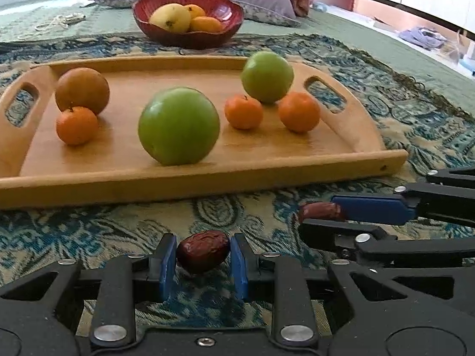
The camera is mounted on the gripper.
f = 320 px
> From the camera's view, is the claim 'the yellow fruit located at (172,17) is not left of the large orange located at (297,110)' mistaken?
yes
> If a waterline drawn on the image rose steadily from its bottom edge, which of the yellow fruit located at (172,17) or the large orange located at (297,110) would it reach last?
the yellow fruit
